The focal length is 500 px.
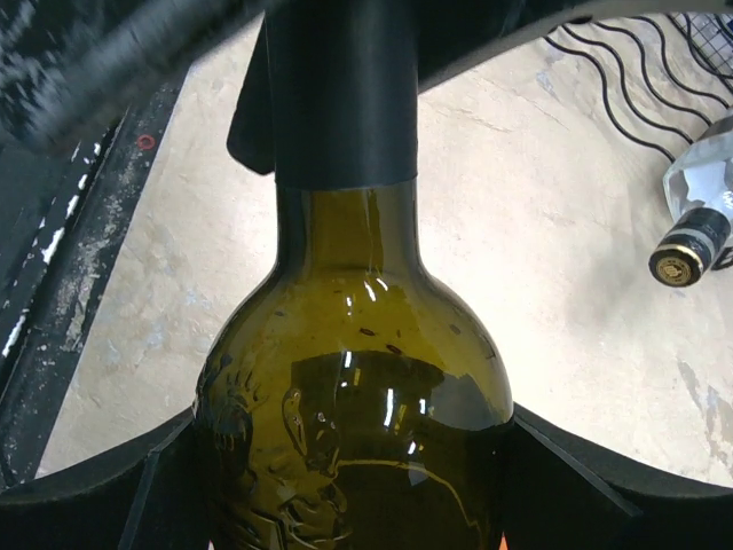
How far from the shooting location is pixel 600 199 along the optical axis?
14.67 inches

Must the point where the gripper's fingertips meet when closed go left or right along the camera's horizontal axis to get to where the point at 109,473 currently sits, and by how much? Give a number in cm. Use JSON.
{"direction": "left", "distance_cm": 3.9}

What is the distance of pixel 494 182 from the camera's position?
1.129 feet

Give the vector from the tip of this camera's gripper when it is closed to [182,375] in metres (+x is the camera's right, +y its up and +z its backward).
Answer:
(-0.086, -0.011, -0.093)

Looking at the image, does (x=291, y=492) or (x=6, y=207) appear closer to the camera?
(x=291, y=492)

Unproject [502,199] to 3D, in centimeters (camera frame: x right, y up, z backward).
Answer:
(9.3, 5.1, -34.1)

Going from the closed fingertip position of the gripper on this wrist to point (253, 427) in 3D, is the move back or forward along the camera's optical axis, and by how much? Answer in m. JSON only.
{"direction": "back", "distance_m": 0.056}

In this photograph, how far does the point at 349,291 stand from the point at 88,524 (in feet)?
0.17

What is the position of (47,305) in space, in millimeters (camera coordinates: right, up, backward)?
(-150, -14, -232)

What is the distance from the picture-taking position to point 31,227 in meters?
0.24

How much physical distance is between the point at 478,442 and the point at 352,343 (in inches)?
1.19

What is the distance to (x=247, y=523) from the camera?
90 millimetres

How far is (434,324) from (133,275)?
7.94 inches

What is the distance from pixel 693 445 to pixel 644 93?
291 mm

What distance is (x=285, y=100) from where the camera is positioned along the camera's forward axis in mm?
86

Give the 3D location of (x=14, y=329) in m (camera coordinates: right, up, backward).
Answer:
(-0.158, -0.024, -0.220)

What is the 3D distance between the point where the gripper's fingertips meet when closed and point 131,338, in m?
0.14

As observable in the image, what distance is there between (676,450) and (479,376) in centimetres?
30.2

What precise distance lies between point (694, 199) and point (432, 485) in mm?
352

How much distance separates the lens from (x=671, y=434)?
322 mm

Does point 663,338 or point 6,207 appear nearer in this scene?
point 6,207

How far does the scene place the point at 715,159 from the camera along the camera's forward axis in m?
0.34

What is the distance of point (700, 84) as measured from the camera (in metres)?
0.46

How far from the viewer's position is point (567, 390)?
1.007 ft

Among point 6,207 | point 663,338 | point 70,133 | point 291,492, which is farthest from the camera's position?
point 663,338

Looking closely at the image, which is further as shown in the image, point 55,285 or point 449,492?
point 55,285

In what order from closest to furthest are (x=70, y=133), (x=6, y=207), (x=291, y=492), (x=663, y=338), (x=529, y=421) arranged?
(x=70, y=133) < (x=291, y=492) < (x=529, y=421) < (x=6, y=207) < (x=663, y=338)
